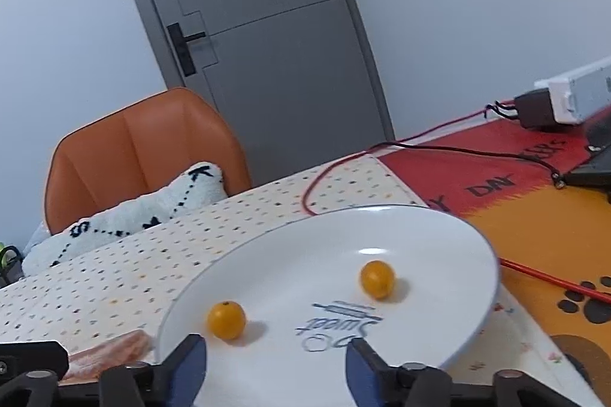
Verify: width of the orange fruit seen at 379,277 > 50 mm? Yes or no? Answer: No.
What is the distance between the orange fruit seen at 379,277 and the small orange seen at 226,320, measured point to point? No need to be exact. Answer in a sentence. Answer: The direct distance between the orange fruit seen at 379,277 and the small orange seen at 226,320 works out to 101 mm.
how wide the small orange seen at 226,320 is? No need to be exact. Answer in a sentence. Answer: Measured across, the small orange seen at 226,320 comes to 25 mm.
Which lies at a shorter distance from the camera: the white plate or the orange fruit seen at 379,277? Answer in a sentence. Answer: For the white plate versus the orange fruit seen at 379,277, closer to the camera is the orange fruit.
